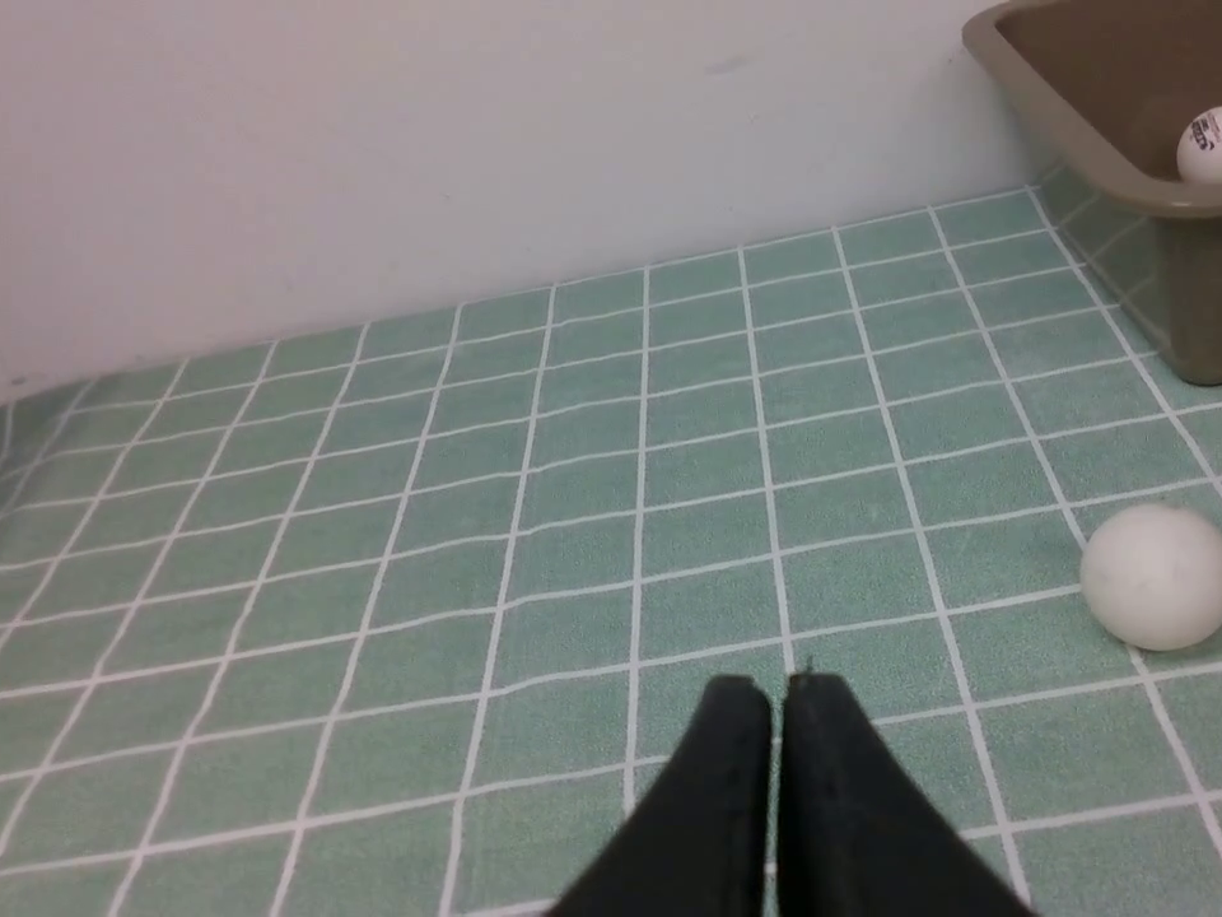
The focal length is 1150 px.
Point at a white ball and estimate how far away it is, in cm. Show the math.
Location: (1160, 562)
Opposite edges: (1159, 504), (1159, 650)
Span in pixels = 650 - 504 = 146 px
Real span: about 3.9 cm
Distance = focal length * real span / span in pixels = 1150 * 3.9 / 146 = 30.7 cm
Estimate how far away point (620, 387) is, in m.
0.47
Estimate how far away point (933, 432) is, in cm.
41.2
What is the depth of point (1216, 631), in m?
0.32
